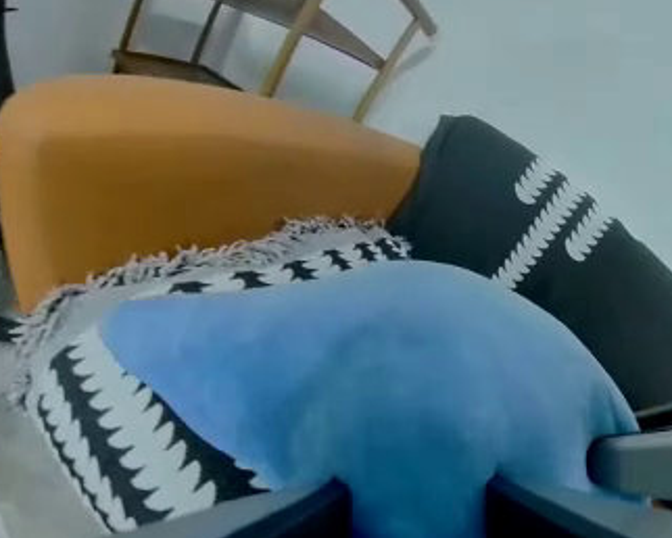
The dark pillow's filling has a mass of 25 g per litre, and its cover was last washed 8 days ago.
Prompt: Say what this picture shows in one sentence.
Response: A blue cushion lies at the gripper in front of an orange padded seat, with a fringed black-and-white textile, a dark patterned pillow and a wooden chair nearby.

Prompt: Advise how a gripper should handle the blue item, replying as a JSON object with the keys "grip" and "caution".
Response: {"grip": "pinch a fold of the soft fabric firmly", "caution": "avoid catching the patterned textile beneath it"}

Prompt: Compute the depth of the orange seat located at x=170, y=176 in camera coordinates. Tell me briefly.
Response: About 26.4 cm from the camera.

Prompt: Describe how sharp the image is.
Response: Soft and slightly blurry

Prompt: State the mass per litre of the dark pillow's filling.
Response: 25 g per litre

